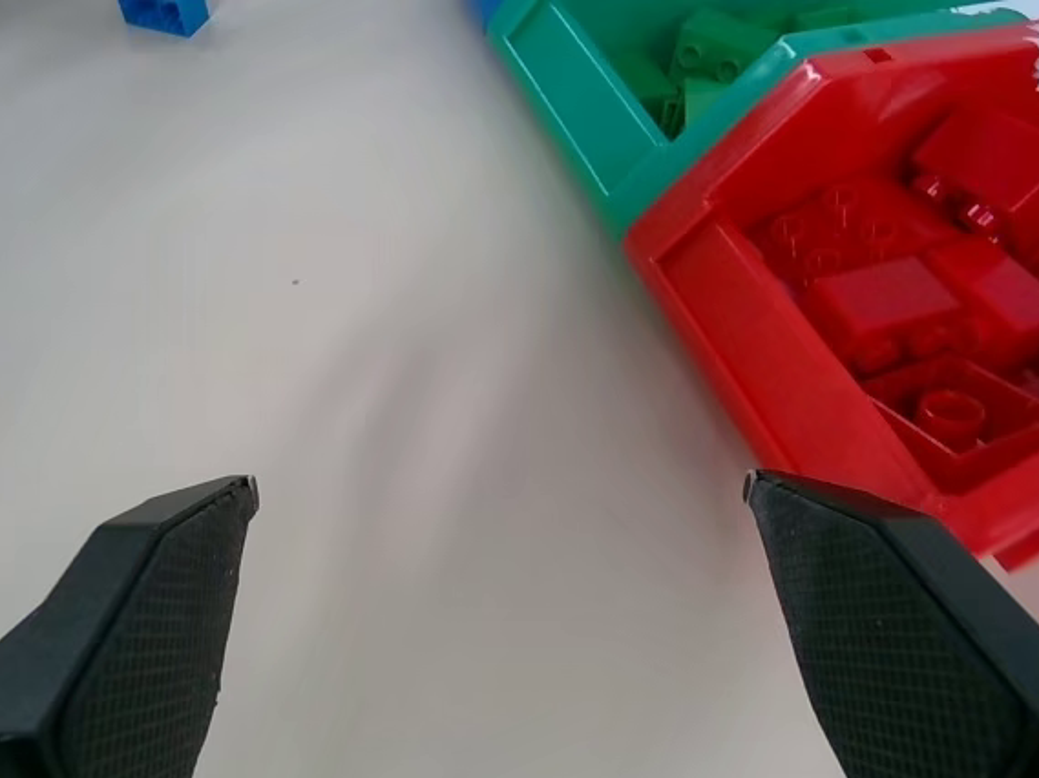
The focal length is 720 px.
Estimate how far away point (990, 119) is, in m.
0.200
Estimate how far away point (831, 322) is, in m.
0.184
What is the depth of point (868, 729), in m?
0.073
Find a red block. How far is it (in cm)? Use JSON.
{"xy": [1019, 311], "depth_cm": 18.2}
